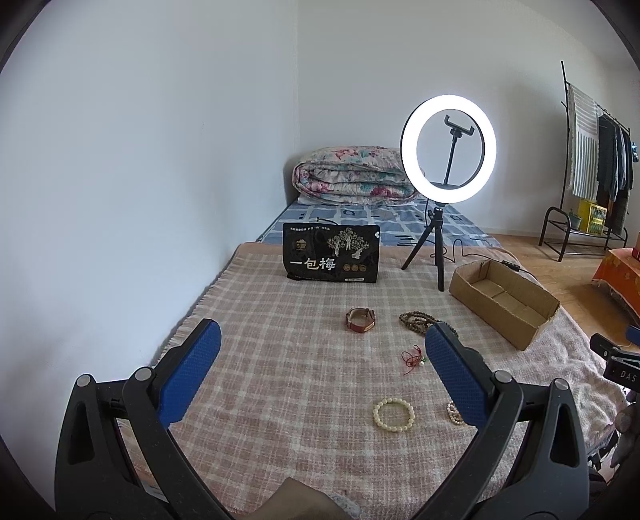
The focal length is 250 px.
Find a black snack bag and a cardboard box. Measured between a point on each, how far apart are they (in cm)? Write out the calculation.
Black snack bag: at (316, 251), depth ≈ 60.1 cm
Cardboard box: at (510, 302), depth ≈ 46.8 cm
Difference across the image ≈ 49.4 cm
Depth difference = 60.1 − 46.8 = 13.3 cm
Distance = √(difference across the image² + depth difference²) = √(49.4² + 13.3²) = 51.2 cm
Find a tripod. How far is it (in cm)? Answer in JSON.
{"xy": [436, 219], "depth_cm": 56.0}
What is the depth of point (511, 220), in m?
1.730
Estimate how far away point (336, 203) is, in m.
1.368
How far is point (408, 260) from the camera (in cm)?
66.2
